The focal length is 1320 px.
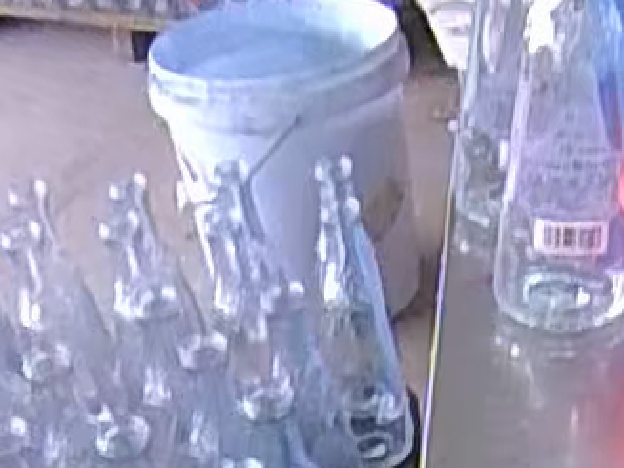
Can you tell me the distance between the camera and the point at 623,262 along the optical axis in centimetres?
61.7

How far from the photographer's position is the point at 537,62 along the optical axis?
1.961ft

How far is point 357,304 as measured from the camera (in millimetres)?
1000

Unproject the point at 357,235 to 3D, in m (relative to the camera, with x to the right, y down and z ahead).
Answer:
(0.034, 0.002, 0.969)

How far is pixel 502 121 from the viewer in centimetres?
71.8

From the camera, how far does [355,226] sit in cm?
96.8

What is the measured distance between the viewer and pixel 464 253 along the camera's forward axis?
74.3 cm

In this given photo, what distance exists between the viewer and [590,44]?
0.61m

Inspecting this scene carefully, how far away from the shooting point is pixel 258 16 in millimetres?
2147

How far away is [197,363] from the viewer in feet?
2.66
